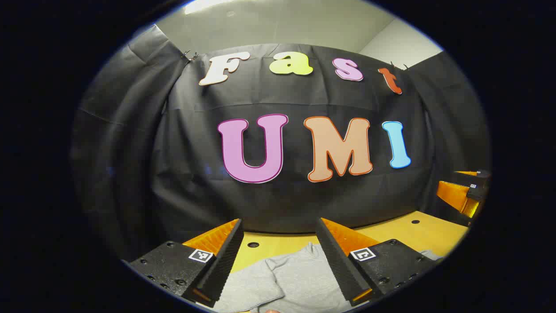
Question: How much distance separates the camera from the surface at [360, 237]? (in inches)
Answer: 3 inches

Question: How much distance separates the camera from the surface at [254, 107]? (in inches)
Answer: 26 inches

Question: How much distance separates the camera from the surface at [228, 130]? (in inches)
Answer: 25 inches

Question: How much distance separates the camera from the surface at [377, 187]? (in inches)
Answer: 22 inches

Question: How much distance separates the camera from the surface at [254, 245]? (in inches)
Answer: 20 inches

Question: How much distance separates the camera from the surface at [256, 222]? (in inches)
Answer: 24 inches

